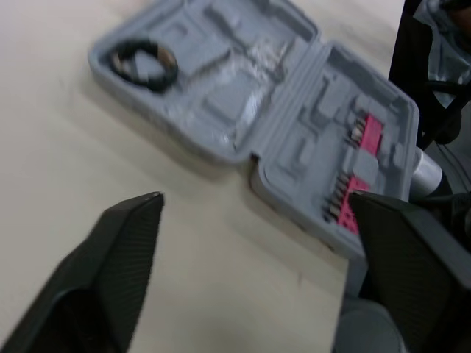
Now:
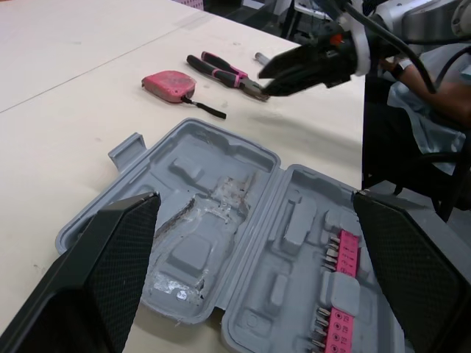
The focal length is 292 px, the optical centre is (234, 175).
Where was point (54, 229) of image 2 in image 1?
[78, 48]
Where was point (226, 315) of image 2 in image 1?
[262, 161]
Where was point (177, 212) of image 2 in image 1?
[214, 56]
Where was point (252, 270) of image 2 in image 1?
[286, 129]
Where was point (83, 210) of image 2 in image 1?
[115, 30]
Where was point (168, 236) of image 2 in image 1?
[202, 81]
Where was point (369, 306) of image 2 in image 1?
[381, 183]
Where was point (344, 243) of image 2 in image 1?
[369, 126]
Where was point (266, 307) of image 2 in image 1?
[294, 165]
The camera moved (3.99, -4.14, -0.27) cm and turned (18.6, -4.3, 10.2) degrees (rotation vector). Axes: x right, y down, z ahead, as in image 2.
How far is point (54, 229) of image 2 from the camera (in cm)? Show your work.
Match in image 1: (78, 48)
Lens distortion: small
Without the rotation = (78, 48) rotated by (-18.6, 4.3, -10.2) degrees = (104, 176)
Parallax in y = 176 − 229 = -53 px
Pixels from centre = 176 − 175 = 1 px
Depth = (focal length × move down − pixels from centre × move ahead) ÷ parallax = (292 × (-4.14) − 1 × (-0.27)) ÷ (-53) = (-1208.88 − (-0.27)) ÷ (-53) = -1208.61 ÷ (-53) = 22.8 cm
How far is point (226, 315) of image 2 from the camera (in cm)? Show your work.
Match in image 1: (262, 161)
Lens distortion: small
Without the rotation = (262, 161) rotated by (-18.6, 4.3, -10.2) degrees = (291, 251)
Parallax in x = 291 − 226 = 65 px
Pixels from centre = 291 − 234 = 57 px
Depth = (focal length × move right − pixels from centre × move ahead) ÷ parallax = (292 × 3.99 − 57 × (-0.27)) ÷ 65 = (1165.08 − (-15.39)) ÷ 65 = 1180.47 ÷ 65 = 18.2 cm
